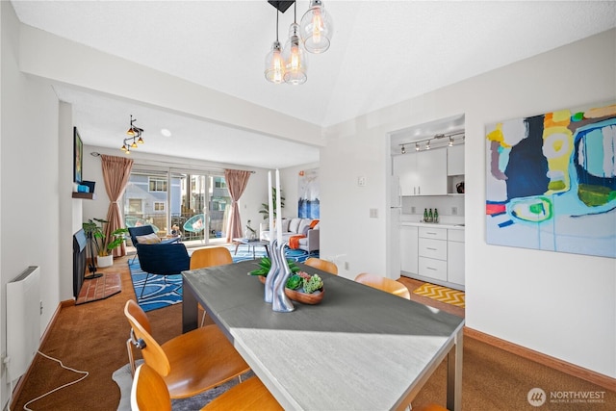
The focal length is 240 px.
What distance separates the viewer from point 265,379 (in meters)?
0.74

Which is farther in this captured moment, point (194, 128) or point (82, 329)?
point (194, 128)

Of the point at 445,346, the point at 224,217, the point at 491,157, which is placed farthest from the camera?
the point at 224,217

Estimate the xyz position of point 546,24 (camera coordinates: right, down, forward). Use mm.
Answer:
(1572, -1194, 1565)

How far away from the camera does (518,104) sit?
196cm

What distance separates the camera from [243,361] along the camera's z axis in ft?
3.95

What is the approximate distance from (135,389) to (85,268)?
4.38m

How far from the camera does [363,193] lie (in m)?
3.09

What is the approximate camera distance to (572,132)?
1.70 m

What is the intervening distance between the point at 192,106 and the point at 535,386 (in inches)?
137

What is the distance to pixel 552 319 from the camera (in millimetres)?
1801

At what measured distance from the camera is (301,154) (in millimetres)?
5820

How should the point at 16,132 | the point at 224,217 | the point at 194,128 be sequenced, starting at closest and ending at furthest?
the point at 16,132 < the point at 194,128 < the point at 224,217

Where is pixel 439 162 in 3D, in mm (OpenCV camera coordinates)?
(2120, -699, 3828)

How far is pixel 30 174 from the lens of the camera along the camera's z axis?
5.73 ft

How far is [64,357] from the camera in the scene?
6.13 ft

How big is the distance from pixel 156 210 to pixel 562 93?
7.13 m

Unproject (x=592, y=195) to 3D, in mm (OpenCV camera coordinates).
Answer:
(1947, -66, 1624)

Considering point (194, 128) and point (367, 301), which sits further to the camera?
point (194, 128)

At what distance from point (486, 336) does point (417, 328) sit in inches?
67.4

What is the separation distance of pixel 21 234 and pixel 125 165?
14.7ft

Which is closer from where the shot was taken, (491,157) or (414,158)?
(491,157)

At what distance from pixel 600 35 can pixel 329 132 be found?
254 cm
